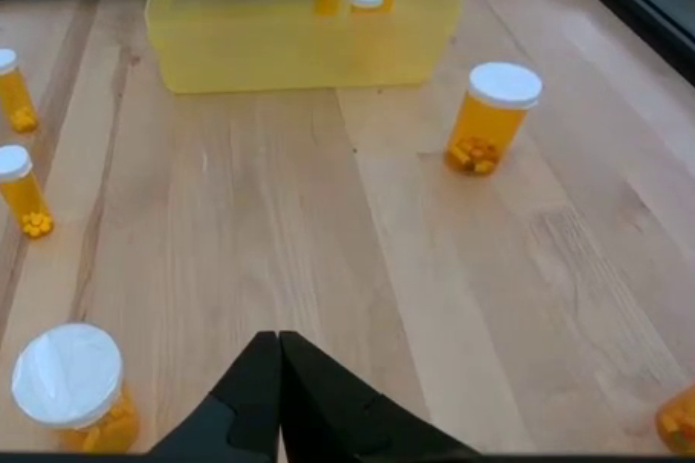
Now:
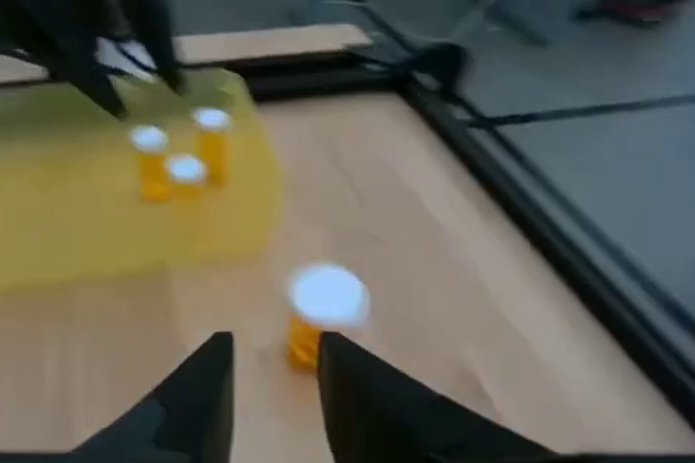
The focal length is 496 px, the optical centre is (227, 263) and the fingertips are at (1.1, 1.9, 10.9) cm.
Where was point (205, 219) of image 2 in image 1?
[374, 39]
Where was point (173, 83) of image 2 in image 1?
out of view
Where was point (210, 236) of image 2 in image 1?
[379, 57]
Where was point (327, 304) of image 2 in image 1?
[507, 87]
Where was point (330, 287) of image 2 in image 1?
[506, 75]
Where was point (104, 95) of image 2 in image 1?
out of view
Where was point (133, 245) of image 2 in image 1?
[311, 57]
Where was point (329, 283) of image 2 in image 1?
[504, 73]
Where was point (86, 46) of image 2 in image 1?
out of view
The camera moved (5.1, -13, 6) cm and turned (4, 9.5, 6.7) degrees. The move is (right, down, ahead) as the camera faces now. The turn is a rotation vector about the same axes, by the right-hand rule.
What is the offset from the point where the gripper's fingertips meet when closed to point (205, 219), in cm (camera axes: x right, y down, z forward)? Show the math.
In image 1: (374, 39)
Lens distortion: small
Without the rotation = (374, 39) rotated by (-4, -9.5, -6.7) degrees = (262, 75)
Disparity in y = 75 - 219 = -144 px
Pixels from centre = 75 - 263 = -188 px
Depth = (focal length * move down - pixels from centre * move ahead) / disparity = (496 * (-13) - (-188) * 6) / (-144) = (-6448 - (-1128)) / (-144) = -5320 / (-144) = 36.9 cm
Right of the camera = (x - centre x) * depth / focal length = (205 - 227) * 36.9 / 496 = -1.6 cm
Down from the camera = (y - centre y) * depth / focal length = (219 - 263) * 36.9 / 496 = -3.3 cm
Offset = (right, down, depth) - fingertips = (-1.6, -3.3, 36.9) - (1.1, 1.9, 10.9) = (-2.7, -5.2, 26.0) cm
Between the fingers? no
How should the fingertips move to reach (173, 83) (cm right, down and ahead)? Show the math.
In image 1: out of view, so can't triangulate
Estimated depth ~ 26.3 cm
Right of the camera = (x - centre x) * depth / focal length = (173 - 227) * 26.3 / 496 = -2.9 cm
Down from the camera = (y - centre y) * depth / focal length = (83 - 263) * 26.3 / 496 = -9.5 cm
Offset = (right, down, depth) - fingertips = (-2.9, -9.5, 26.3) - (1.1, 1.9, 10.9) = (-4.0, -11.4, 15.4) cm
Between the fingers? no
